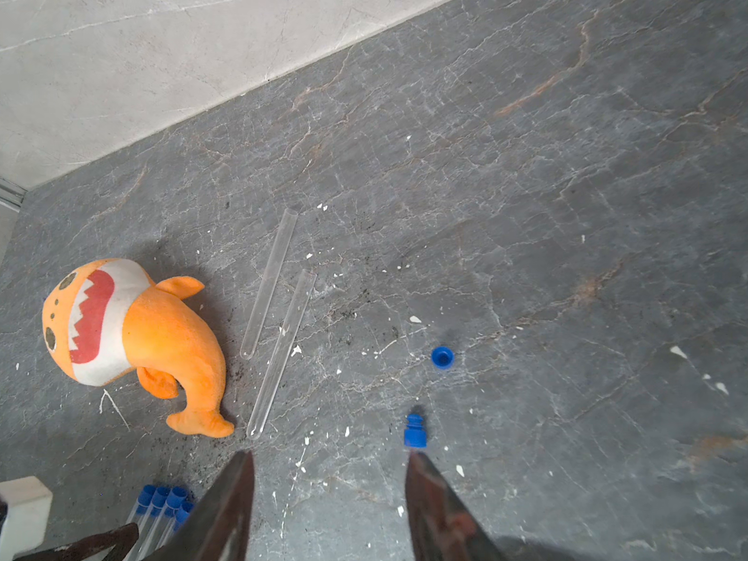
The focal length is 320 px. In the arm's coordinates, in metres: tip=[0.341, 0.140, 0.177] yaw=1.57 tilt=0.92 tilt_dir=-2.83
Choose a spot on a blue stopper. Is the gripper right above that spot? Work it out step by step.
Blue stopper: at (442, 355)
Spot straight below the gripper: (413, 443)
Gap right in the picture: about 0.027 m
Gap up in the picture: about 0.057 m
Picture right, in the arm's axes = (cos(yaw), sin(yaw)) = (cos(1.57), sin(1.57)) = (0.001, 1.000)
Picture up, in the arm's axes = (-sin(yaw), cos(yaw)) = (-1.000, 0.001)
Move = gap right * picture right + gap up * picture up = 0.027 * (0.001, 1.000) + 0.057 * (-1.000, 0.001) = (-0.057, 0.027) m
Goal = tip + move = (0.341, 0.140) + (-0.057, 0.027) = (0.284, 0.167) m
Distance to move = sqrt((-0.057)^2 + 0.027^2) = 0.063 m
Lined up (within 0.02 m)? 0.063 >= 0.02, so no
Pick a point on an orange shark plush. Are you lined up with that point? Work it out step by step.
Orange shark plush: at (120, 324)
Spot straight below the gripper: (413, 443)
Gap right in the picture: about -0.243 m
Gap up in the picture: about 0.088 m
Picture right, in the arm's axes = (cos(yaw), sin(yaw)) = (cos(1.57), sin(1.57)) = (0.001, 1.000)
Picture up, in the arm's axes = (-sin(yaw), cos(yaw)) = (-1.000, 0.001)
Move = gap right * picture right + gap up * picture up = -0.243 * (0.001, 1.000) + 0.088 * (-1.000, 0.001) = (-0.088, -0.243) m
Goal = tip + move = (0.341, 0.140) + (-0.088, -0.243) = (0.253, -0.103) m
Distance to move = sqrt((-0.088)^2 + (-0.243)^2) = 0.258 m
Lined up (within 0.02 m)? 0.258 >= 0.02, so no
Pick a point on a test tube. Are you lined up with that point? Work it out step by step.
Test tube: at (287, 223)
Spot straight below the gripper: (413, 443)
Gap right in the picture: about -0.117 m
Gap up in the picture: about 0.200 m
Picture right, in the arm's axes = (cos(yaw), sin(yaw)) = (cos(1.57), sin(1.57)) = (0.001, 1.000)
Picture up, in the arm's axes = (-sin(yaw), cos(yaw)) = (-1.000, 0.001)
Move = gap right * picture right + gap up * picture up = -0.117 * (0.001, 1.000) + 0.200 * (-1.000, 0.001) = (-0.200, -0.117) m
Goal = tip + move = (0.341, 0.140) + (-0.200, -0.117) = (0.141, 0.023) m
Distance to move = sqrt((-0.200)^2 + (-0.117)^2) = 0.232 m
Lined up (within 0.02 m)? 0.232 >= 0.02, so no
